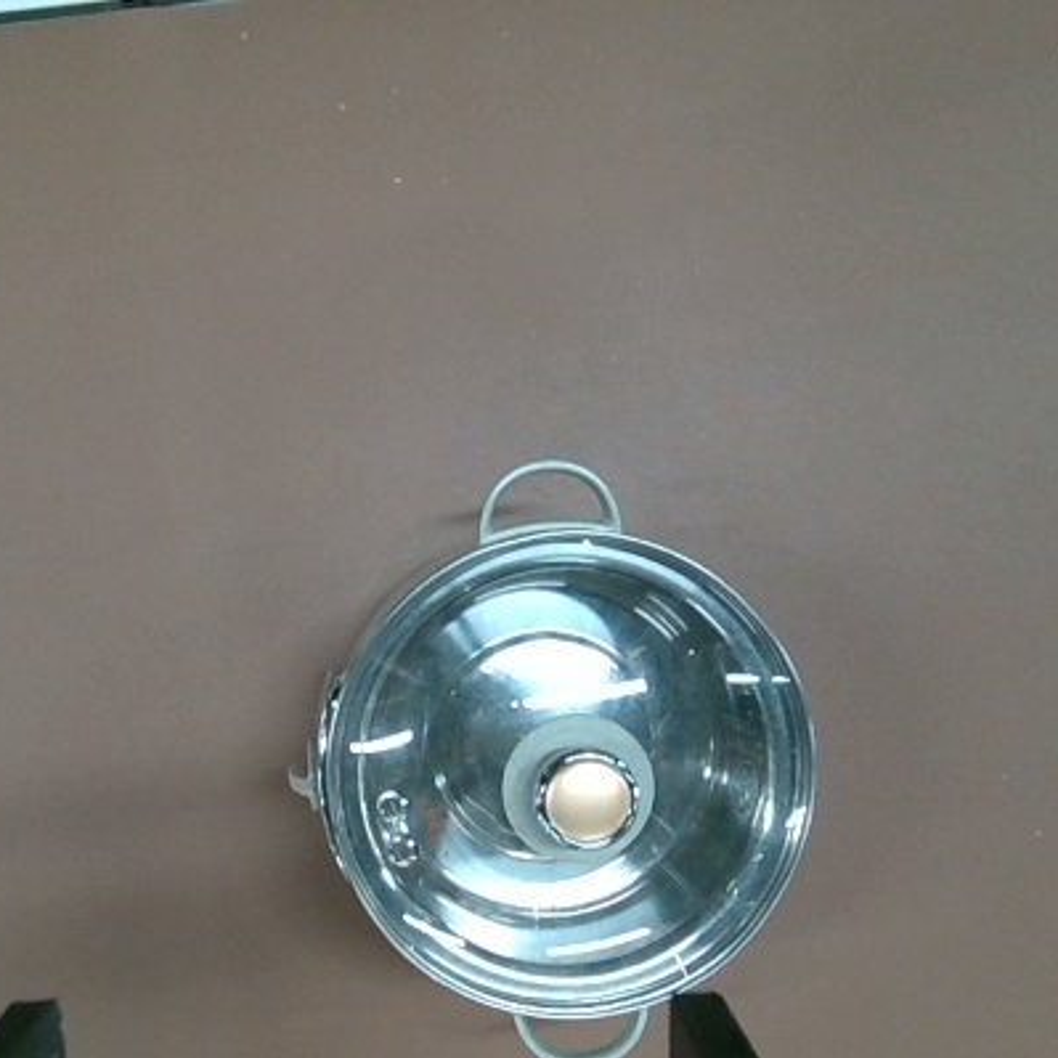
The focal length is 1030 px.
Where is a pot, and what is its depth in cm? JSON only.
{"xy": [568, 794], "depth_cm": 44.9}
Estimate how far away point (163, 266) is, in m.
0.619
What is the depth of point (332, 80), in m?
0.616
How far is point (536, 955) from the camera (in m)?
0.541
